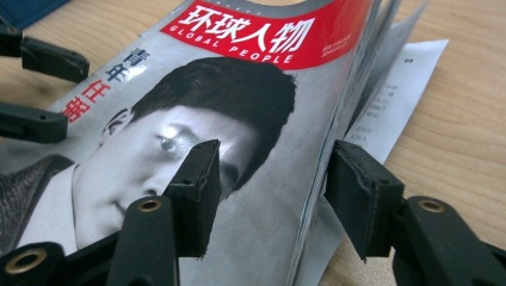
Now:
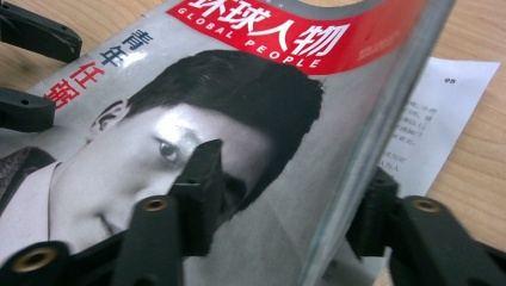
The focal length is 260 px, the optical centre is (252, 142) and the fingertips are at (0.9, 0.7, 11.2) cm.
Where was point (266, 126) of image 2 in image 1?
[251, 118]
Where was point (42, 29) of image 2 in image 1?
[56, 56]
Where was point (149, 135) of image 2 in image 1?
[152, 134]
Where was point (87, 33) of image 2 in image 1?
[99, 55]
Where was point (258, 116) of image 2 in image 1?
[243, 110]
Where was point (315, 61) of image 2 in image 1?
[288, 56]
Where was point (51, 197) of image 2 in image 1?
[74, 192]
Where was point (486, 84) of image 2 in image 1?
[437, 59]
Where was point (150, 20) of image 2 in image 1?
[147, 39]
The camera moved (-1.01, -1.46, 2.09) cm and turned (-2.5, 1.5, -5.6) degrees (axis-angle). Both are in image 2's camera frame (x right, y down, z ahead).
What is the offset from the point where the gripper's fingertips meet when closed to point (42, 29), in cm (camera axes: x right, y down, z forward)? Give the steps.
Same point in image 1: (56, 56)
Lens distortion: small
Corrected for the turn = (56, 56) rotated by (2.5, -1.5, 5.6) degrees = (52, 21)
Parallax in x = 52 - 42 = 10 px
Pixels from centre = 52 - 252 = -200 px
Depth = (focal length · move right - pixels from centre · move ahead) / parallax = (260 · (-1.01) - (-200) · 2.09) / 10 = (-262.6 - (-418)) / 10 = 155.4 / 10 = 15.5 cm
Right of the camera = (x - centre x) · depth / focal length = (42 - 252) · 15.5 / 260 = -12.5 cm
Down from the camera = (y - centre y) · depth / focal length = (29 - 142) · 15.5 / 260 = -6.7 cm
From the fingertips = (right, down, depth) - fingertips = (-12.5, -6.7, 15.5) - (0.9, 0.7, 11.2) = (-13.4, -7.4, 4.3) cm
Is that point where the fingertips would close? no
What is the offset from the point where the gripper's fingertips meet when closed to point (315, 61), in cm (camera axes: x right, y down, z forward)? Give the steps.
Same point in image 1: (288, 56)
Lens distortion: small
Corrected for the turn = (288, 56) rotated by (2.5, -1.5, 5.6) degrees = (290, 47)
Parallax in x = 290 - 315 = -25 px
Pixels from centre = 290 - 252 = 38 px
Depth = (focal length · move right - pixels from centre · move ahead) / parallax = (260 · (-1.01) - 38 · 2.09) / (-25) = (-262.6 - 79.42) / (-25) = -342.02 / (-25) = 13.7 cm
Right of the camera = (x - centre x) · depth / focal length = (315 - 252) · 13.7 / 260 = 3.3 cm
Down from the camera = (y - centre y) · depth / focal length = (61 - 142) · 13.7 / 260 = -4.3 cm
From the fingertips = (right, down, depth) - fingertips = (3.3, -4.3, 13.7) - (0.9, 0.7, 11.2) = (2.4, -5.0, 2.5) cm
Is that point where the fingertips would close? no
